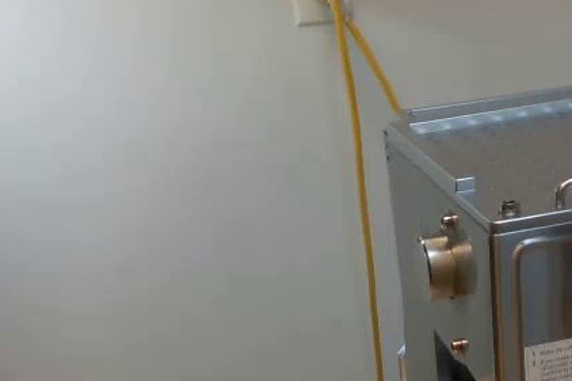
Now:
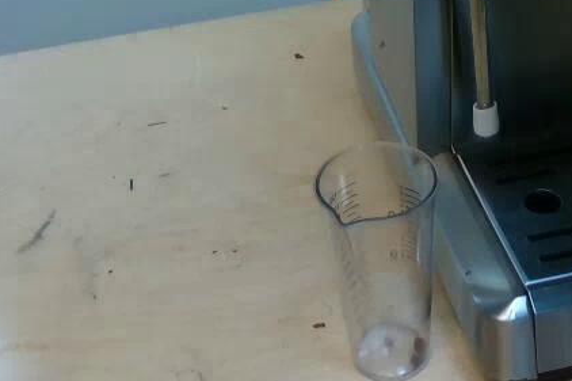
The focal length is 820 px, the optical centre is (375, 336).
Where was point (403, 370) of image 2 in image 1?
out of view
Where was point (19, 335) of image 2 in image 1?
out of view
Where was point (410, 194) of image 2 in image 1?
out of view
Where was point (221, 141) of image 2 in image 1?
out of view
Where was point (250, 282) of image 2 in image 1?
out of view
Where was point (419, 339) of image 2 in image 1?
out of view
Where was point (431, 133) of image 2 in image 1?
out of view
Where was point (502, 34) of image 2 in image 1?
out of view
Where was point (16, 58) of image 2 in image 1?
out of view
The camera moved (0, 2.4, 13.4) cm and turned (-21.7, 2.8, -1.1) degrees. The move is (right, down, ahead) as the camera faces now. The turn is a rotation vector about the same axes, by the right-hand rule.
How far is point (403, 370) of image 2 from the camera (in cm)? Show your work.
Match in image 1: out of view, so can't triangulate
Estimated depth ~ 41.5 cm
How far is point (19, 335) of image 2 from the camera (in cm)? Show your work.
Match in image 1: out of view, so can't triangulate
Estimated depth ~ 45.5 cm
